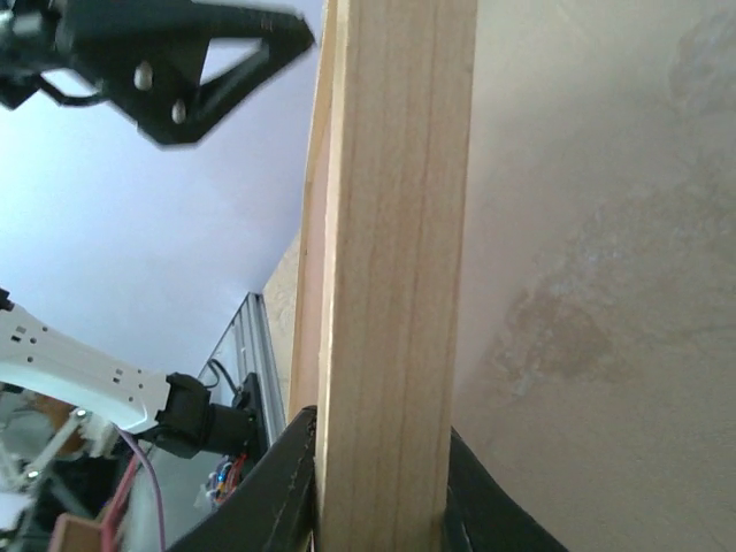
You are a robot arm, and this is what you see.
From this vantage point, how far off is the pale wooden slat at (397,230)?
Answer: 6.7 centimetres
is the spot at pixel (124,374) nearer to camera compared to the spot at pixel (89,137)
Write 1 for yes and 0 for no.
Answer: 1
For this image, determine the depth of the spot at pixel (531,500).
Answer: 27.2 centimetres
